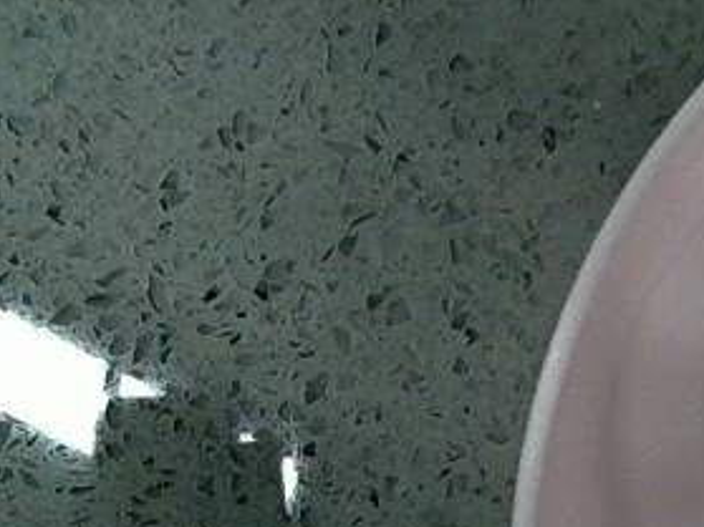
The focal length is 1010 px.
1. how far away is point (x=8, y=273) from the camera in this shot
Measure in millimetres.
~121 millimetres.
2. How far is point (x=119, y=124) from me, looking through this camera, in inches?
~4.7 inches.
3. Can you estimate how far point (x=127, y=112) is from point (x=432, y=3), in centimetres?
~3.7 centimetres.
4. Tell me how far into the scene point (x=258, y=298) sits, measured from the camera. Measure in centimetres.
~12.0 centimetres.
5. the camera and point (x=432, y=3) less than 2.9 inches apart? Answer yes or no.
No.
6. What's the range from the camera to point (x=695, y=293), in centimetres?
~11.8 centimetres.
